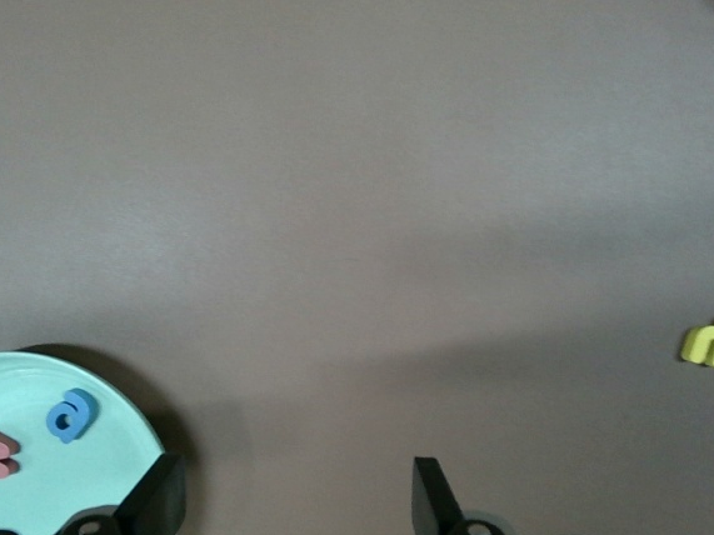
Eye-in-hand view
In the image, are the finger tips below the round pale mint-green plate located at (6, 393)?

Yes

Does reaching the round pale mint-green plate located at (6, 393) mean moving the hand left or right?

Left

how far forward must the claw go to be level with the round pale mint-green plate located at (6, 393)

15.7 cm

